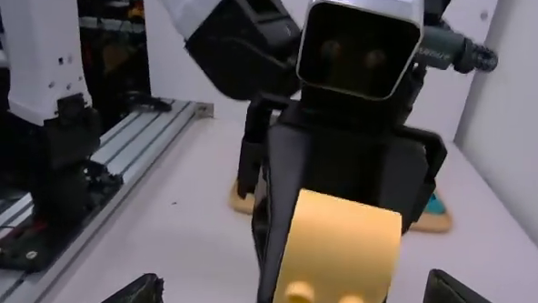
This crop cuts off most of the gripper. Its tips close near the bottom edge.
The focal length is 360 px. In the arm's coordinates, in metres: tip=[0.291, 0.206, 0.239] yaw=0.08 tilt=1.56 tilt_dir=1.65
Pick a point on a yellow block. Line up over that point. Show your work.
Yellow block: pixel (340, 257)
Spot straight below the gripper: below the picture
Offset right in the picture: about 0.012 m
Offset up in the picture: about 0.011 m
Picture right, in the arm's axes = (cos(yaw), sin(yaw)) = (cos(0.08), sin(0.08)) = (0.997, 0.080)
Picture up, in the arm's axes = (-sin(yaw), cos(yaw)) = (-0.080, 0.997)
Move = offset right * picture right + offset up * picture up = 0.012 * (0.997, 0.080) + 0.011 * (-0.080, 0.997) = (0.011, 0.012) m
Target = tip + move = (0.291, 0.206) + (0.011, 0.012) = (0.302, 0.218) m
Length of the move = sqrt(0.011^2 + 0.012^2) = 0.016 m
Lined up before the move (within 0.02 m)? 0.016 < 0.02, so yes
